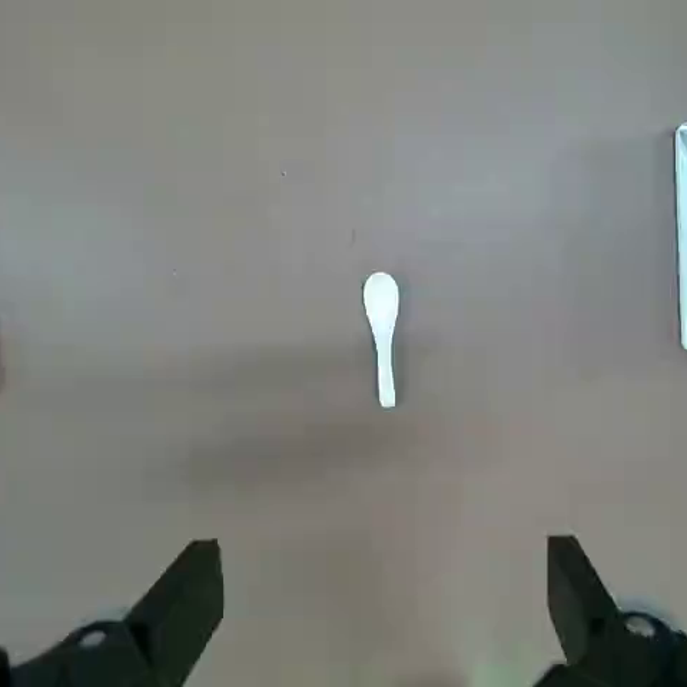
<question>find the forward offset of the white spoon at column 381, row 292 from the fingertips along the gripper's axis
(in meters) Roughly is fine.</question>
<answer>0.44 m</answer>
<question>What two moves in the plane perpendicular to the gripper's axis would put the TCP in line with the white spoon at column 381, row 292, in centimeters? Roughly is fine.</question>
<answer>left by 3 cm and up by 6 cm</answer>
